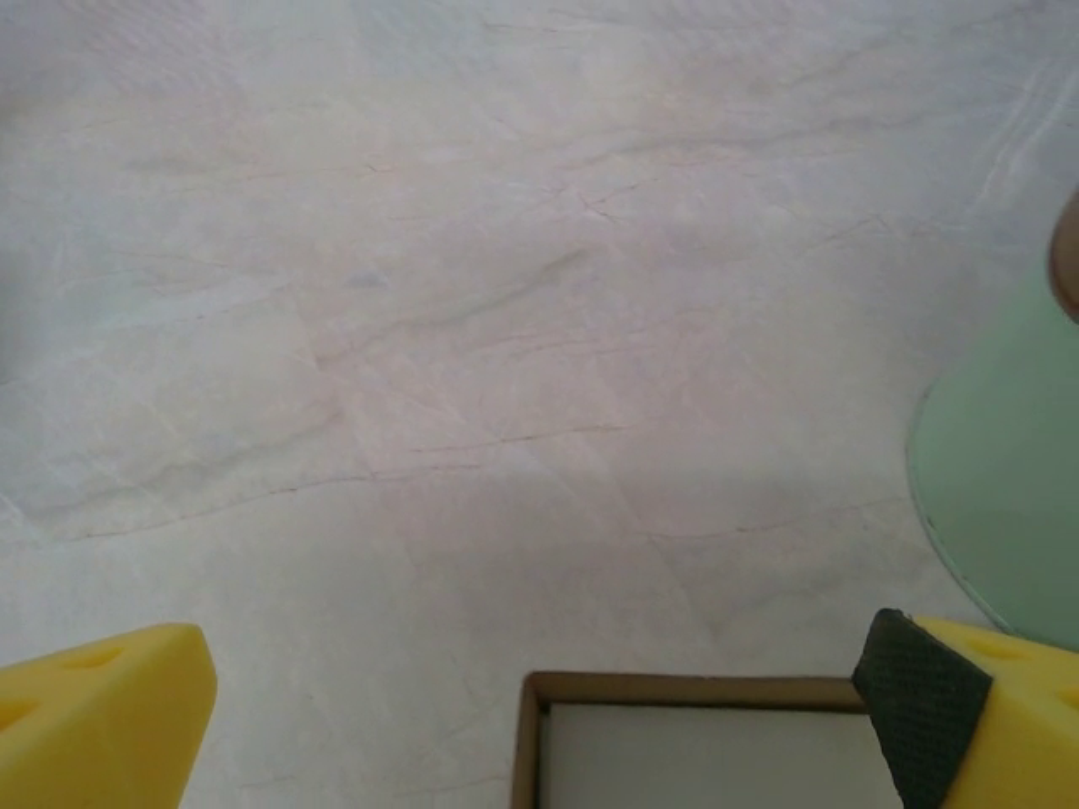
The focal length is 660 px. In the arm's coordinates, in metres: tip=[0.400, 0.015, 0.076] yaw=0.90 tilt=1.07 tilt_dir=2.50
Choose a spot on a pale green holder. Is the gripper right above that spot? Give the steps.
Pale green holder: at (1012, 455)
Where the gripper would land: (558, 731)
Gap right in the image ≈ 0.100 m
Gap up in the image ≈ 0.046 m
Image right, in the arm's axes = (cos(yaw), sin(yaw)) = (cos(0.90), sin(0.90)) = (0.622, 0.783)
Image up, in the arm's axes = (-sin(yaw), cos(yaw)) = (-0.783, 0.622)
Move = gap right × image right + gap up × image up = 0.100 × (0.622, 0.783) + 0.046 × (-0.783, 0.622) = (0.026, 0.107) m
Target = tip + move = (0.400, 0.015) + (0.026, 0.107) = (0.426, 0.122) m
Length of the move = √(0.026² + 0.107²) = 0.110 m
Lined up (within 0.02 m)? 0.110 ≥ 0.02, so no
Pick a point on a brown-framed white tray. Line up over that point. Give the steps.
Brown-framed white tray: at (673, 688)
Where the gripper would land: (558, 731)
Gap right in the image ≈ 0.026 m
Gap up in the image ≈ 0.008 m
Image right, in the arm's axes = (cos(yaw), sin(yaw)) = (cos(0.90), sin(0.90)) = (0.622, 0.783)
Image up, in the arm's axes = (-sin(yaw), cos(yaw)) = (-0.783, 0.622)
Move = gap right × image right + gap up × image up = 0.026 × (0.622, 0.783) + 0.008 × (-0.783, 0.622) = (0.010, 0.025) m
Target = tip + move = (0.400, 0.015) + (0.010, 0.025) = (0.410, 0.040) m
Length of the move = √(0.010² + 0.025²) = 0.027 m
Lined up to begin with (within 0.02 m)? 0.027 ≥ 0.02, so no
